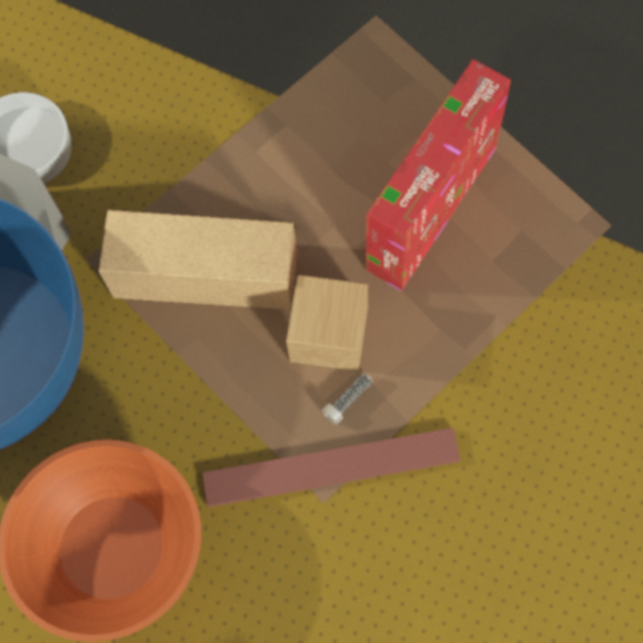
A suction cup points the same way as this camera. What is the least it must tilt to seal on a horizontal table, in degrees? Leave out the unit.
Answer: 19
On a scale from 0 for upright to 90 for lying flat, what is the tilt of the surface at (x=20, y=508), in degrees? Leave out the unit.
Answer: 31
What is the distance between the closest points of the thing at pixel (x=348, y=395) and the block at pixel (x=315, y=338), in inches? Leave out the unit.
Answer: 0.2
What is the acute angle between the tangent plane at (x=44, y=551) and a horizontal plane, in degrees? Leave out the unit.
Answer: 52
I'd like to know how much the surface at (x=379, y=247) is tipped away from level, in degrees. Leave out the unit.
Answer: 90
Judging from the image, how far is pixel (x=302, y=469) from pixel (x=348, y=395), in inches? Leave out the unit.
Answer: 2.5
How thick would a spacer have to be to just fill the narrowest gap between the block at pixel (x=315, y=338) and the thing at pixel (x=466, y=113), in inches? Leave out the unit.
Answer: 1.0
